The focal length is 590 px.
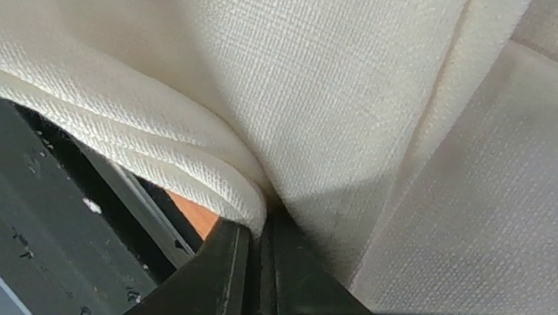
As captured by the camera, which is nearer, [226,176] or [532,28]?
[532,28]

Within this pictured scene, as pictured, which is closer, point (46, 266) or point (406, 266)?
point (406, 266)

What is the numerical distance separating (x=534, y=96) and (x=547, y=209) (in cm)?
2.2

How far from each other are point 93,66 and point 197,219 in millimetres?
73

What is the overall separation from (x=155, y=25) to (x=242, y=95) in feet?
0.08

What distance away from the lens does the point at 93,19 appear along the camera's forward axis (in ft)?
0.39

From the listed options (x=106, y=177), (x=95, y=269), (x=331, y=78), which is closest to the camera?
(x=331, y=78)

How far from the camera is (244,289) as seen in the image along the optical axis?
97 millimetres

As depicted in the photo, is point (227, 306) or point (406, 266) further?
point (406, 266)

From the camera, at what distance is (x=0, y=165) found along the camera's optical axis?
0.22m

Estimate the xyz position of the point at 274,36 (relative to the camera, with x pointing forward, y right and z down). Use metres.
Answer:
(0.109, -0.001, -0.022)

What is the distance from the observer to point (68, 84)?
0.11 m

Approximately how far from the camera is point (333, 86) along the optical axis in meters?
0.11

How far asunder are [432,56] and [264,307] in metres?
0.05

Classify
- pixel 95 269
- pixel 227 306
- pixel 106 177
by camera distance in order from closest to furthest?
1. pixel 227 306
2. pixel 106 177
3. pixel 95 269

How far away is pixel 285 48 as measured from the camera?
0.11 meters

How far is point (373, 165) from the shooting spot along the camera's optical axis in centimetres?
11.1

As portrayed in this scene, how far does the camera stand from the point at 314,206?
0.12 m

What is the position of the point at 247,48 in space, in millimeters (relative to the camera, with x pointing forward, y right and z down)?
(113, -6, -21)

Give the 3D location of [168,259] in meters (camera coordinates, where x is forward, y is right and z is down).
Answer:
(0.216, -0.041, 0.038)

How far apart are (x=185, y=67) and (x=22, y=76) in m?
0.03

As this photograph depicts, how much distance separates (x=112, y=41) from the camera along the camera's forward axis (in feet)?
0.40
